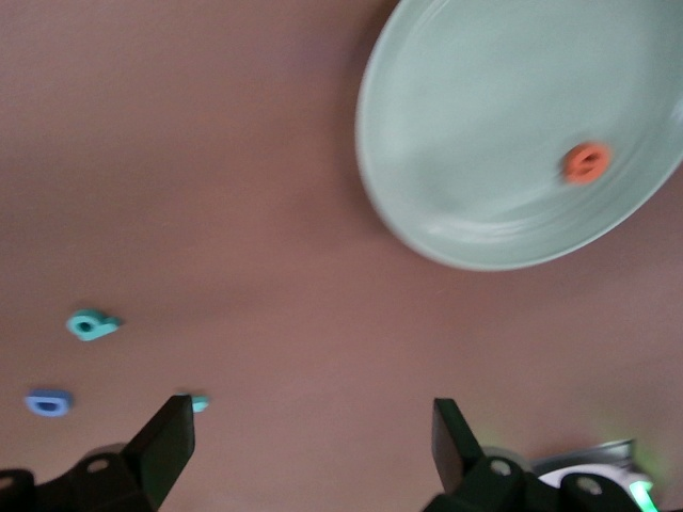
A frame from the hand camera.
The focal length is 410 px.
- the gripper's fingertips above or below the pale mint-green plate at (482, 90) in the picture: Below.
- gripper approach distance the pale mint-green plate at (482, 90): 3.6 in.
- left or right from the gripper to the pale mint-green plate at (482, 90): Right.
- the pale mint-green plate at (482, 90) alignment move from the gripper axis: 3.6 in to the right, then 5.8 in up.
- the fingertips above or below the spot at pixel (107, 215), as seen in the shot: Below.
